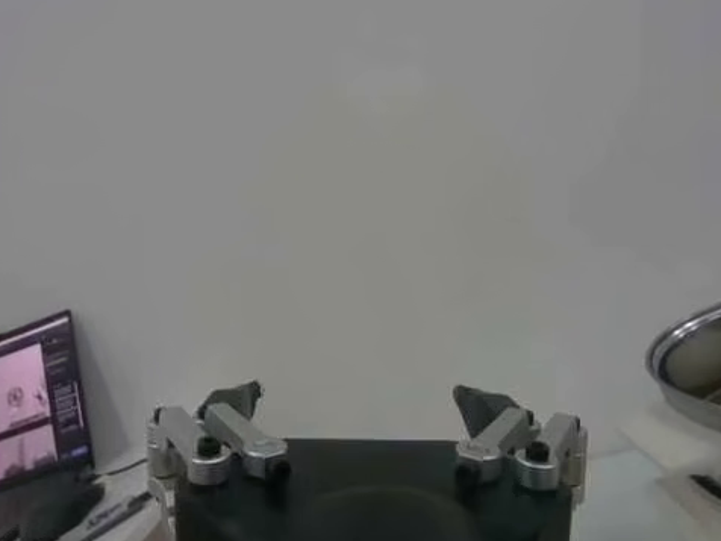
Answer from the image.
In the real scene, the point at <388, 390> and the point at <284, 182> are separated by 13.7 inches, point to point.
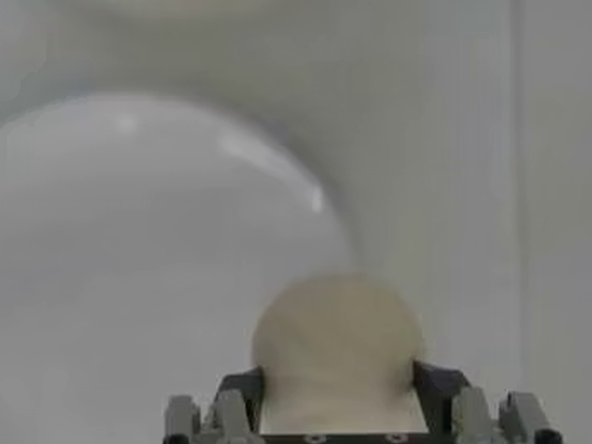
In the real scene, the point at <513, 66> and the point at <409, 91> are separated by 4.6 inches, point to point.
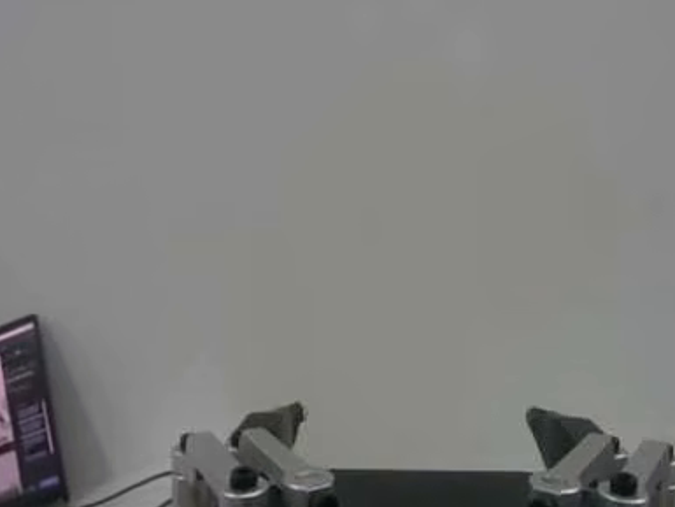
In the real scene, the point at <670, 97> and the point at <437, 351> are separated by 15.9 inches, point to point.
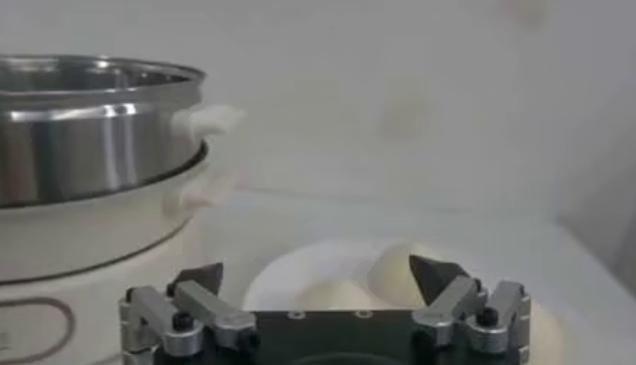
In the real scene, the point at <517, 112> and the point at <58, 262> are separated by 24.6 inches, point to point.
